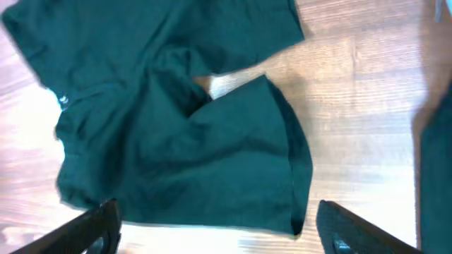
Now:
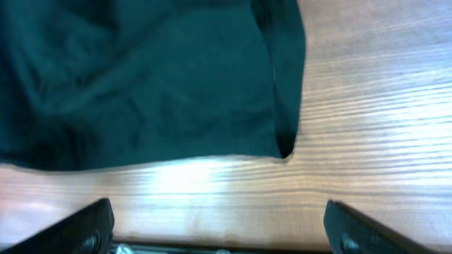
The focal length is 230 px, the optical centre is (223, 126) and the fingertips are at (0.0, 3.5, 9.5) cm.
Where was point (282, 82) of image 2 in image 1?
[297, 188]
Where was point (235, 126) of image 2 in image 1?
[264, 209]
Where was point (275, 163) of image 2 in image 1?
[288, 239]
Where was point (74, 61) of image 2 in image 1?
[171, 152]
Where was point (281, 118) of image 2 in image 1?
[295, 209]
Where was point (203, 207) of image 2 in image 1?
out of view
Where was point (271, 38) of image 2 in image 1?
[294, 163]
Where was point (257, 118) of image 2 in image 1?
[279, 207]
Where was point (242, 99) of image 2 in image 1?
[271, 193]
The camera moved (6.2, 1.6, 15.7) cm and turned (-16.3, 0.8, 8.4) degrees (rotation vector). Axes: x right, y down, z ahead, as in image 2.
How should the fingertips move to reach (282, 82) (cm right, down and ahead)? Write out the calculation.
In image 1: (297, 188)
Lens distortion: small
Without the rotation = (297, 188) rotated by (16.3, -0.8, -8.4) degrees = (295, 110)
Parallax in y = 110 - 82 = 28 px
Pixels from centre = 110 - 126 = -16 px
Depth = (focal length · move down - pixels from centre · move ahead) / parallax = (230 · 1.6 - (-16) · 15.7) / 28 = (368 - (-251.2)) / 28 = 619.2 / 28 = 22.1 cm
Right of the camera = (x - centre x) · depth / focal length = (282 - 223) · 22.1 / 230 = 5.7 cm
Down from the camera = (y - centre y) · depth / focal length = (82 - 126) · 22.1 / 230 = -4.2 cm
From the fingertips = (right, down, depth) - fingertips = (5.7, -4.2, 22.1) - (0.0, 3.5, 9.5) = (5.7, -7.7, 12.6) cm
If I closed now, would that point be between the fingertips? no
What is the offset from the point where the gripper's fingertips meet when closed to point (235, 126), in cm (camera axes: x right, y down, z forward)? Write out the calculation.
In image 1: (264, 209)
Lens distortion: small
Without the rotation = (264, 209) rotated by (16.3, -0.8, -8.4) degrees = (265, 134)
Parallax in x = 265 - 235 = 30 px
Pixels from centre = 265 - 223 = 42 px
Depth = (focal length · move right - pixels from centre · move ahead) / parallax = (230 · 6.2 - 42 · 15.7) / 30 = (1426 - 659.4) / 30 = 766.6 / 30 = 25.6 cm
Right of the camera = (x - centre x) · depth / focal length = (235 - 223) · 25.6 / 230 = 1.3 cm
Down from the camera = (y - centre y) · depth / focal length = (126 - 126) · 25.6 / 230 = 0.0 cm
From the fingertips = (right, down, depth) - fingertips = (1.3, 0.0, 25.6) - (0.0, 3.5, 9.5) = (1.3, -3.5, 16.1) cm
If I closed now, would that point be between the fingertips? no
